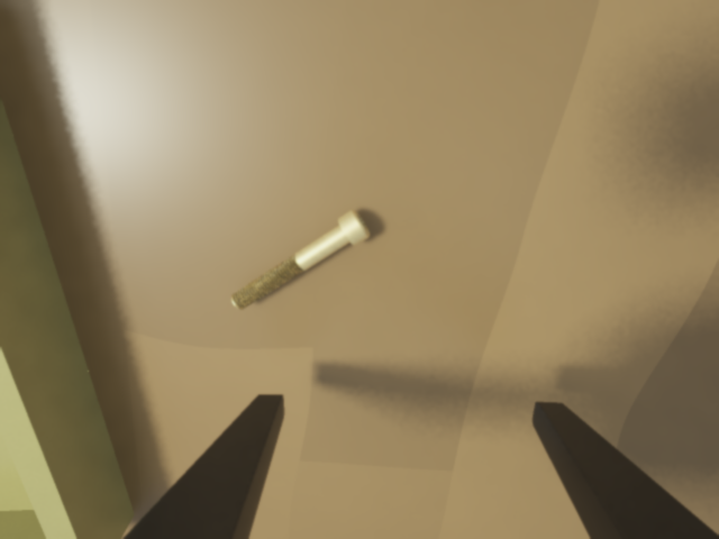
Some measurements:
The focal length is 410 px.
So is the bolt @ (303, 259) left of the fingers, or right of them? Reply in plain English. Relative to my fingers, the bolt @ (303, 259) is on my left.
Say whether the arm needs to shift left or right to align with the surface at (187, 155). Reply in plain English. The lateral correction needed for the surface at (187, 155) is to the left.
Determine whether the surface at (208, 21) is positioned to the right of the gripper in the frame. Nope
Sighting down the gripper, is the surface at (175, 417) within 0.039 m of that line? Nope
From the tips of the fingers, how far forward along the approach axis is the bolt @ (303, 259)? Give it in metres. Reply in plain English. Projected onto the approach axis, the distance from the fingertips to the bolt @ (303, 259) comes to 0.009 m.
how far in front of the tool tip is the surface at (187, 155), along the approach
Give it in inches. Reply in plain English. Only counting the approach direction, the surface at (187, 155) is forward of the fingertip plane by 0.6 in.
